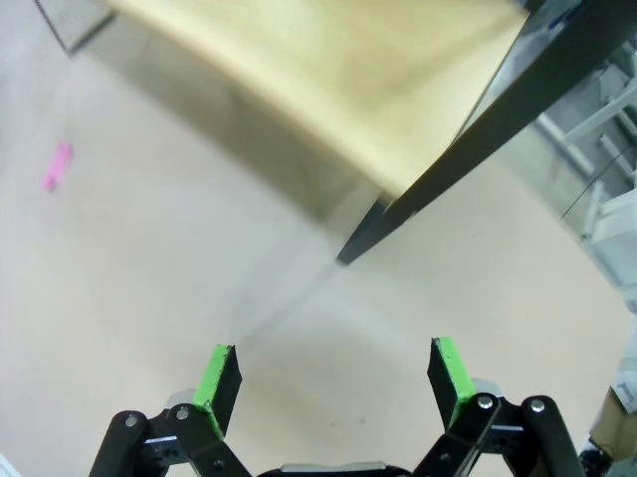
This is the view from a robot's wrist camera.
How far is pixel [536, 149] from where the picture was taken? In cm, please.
141.0 cm
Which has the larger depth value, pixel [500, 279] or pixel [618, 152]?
pixel [618, 152]
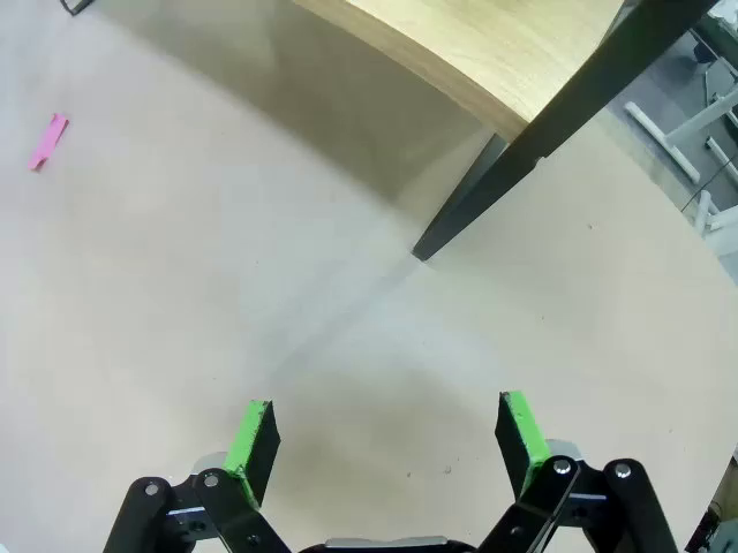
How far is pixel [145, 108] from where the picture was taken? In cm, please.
26.1 cm
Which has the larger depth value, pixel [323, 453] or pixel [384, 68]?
pixel [384, 68]
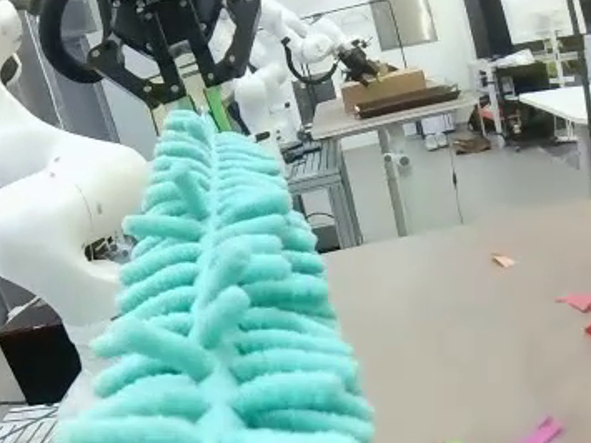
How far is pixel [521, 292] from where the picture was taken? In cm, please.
64.6 cm
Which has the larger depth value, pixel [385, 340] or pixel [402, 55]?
pixel [402, 55]
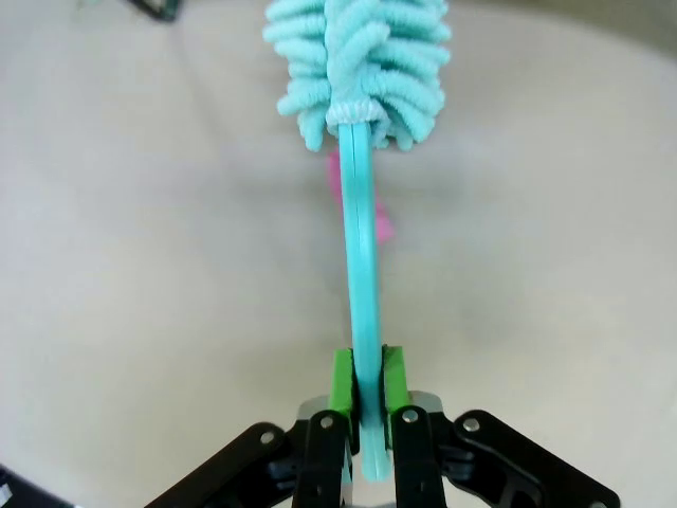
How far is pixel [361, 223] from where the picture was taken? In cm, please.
13.1 cm
